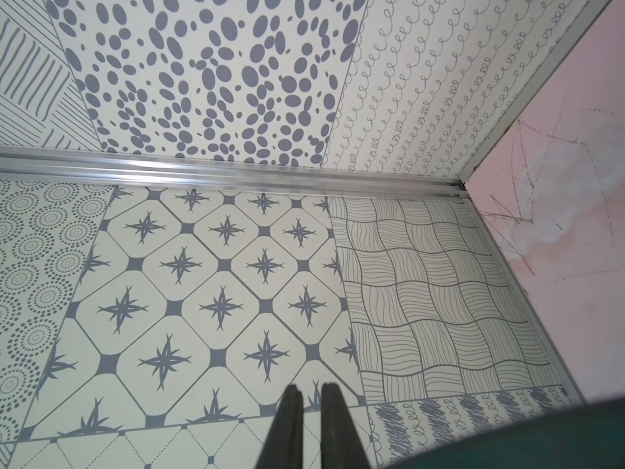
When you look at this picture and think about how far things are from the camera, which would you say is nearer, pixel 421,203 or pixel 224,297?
pixel 224,297
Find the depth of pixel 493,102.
45.6 cm
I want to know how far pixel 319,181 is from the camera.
49.6 cm
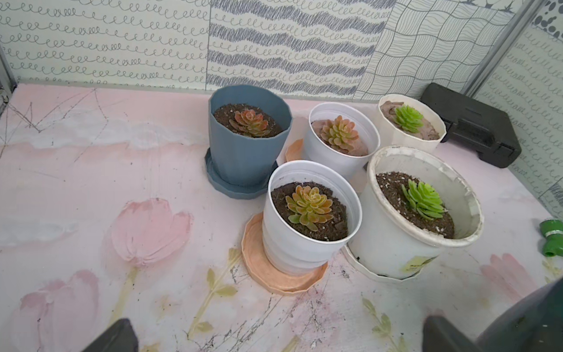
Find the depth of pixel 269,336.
38.8 cm
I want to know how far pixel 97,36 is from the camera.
57.6 cm
